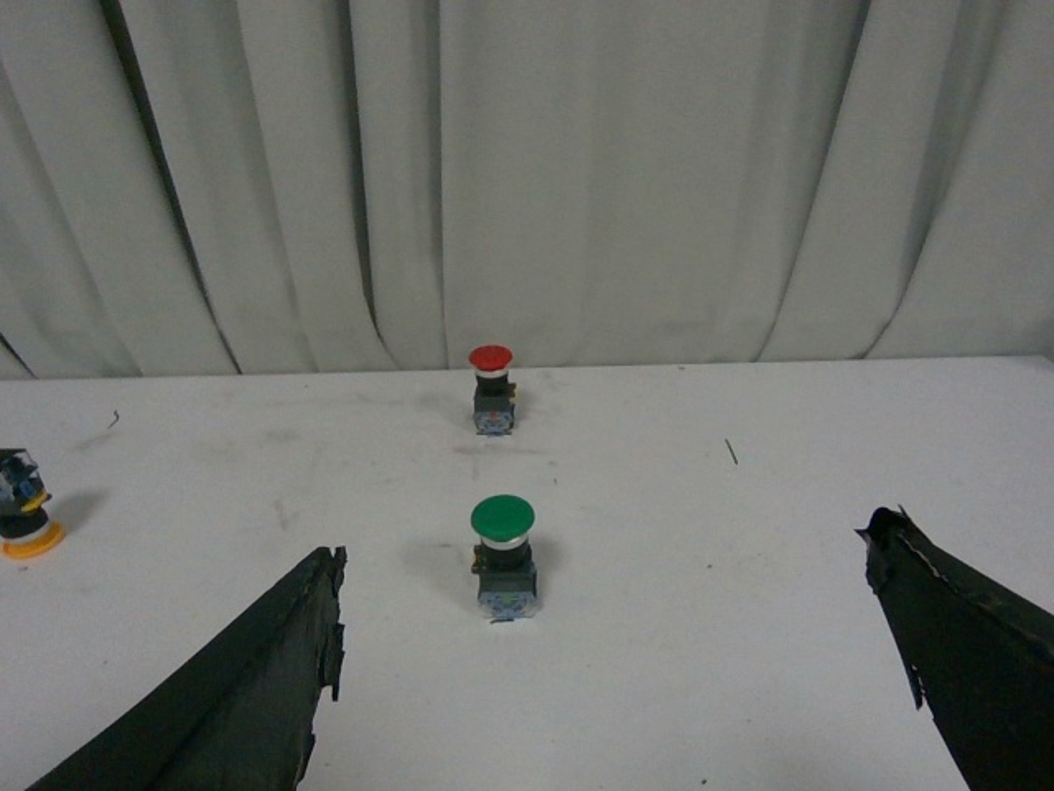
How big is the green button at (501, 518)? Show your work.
Real size ≈ 3.7 cm
Endpoints: (471, 518), (534, 518)
Size in pixels = 534 - 471 = 63 px
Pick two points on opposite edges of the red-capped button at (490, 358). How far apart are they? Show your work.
Real size ≈ 3.6 cm
Endpoints: (470, 358), (511, 358)
Size in pixels = 511 - 470 = 41 px
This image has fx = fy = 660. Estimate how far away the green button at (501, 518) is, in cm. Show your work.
Depth = focal length * real size / size in pixels = 660 * 3.7 / 63 = 38.8 cm
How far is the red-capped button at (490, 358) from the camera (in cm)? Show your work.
Depth = focal length * real size / size in pixels = 660 * 3.6 / 41 = 58.0 cm
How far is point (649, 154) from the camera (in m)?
0.565
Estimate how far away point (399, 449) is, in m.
0.583
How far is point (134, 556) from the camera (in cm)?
47.5
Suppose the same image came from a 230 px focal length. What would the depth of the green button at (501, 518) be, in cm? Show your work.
Depth = focal length * real size / size in pixels = 230 * 3.7 / 63 = 13.5 cm
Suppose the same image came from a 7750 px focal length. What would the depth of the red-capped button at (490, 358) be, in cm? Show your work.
Depth = focal length * real size / size in pixels = 7750 * 3.6 / 41 = 680.5 cm
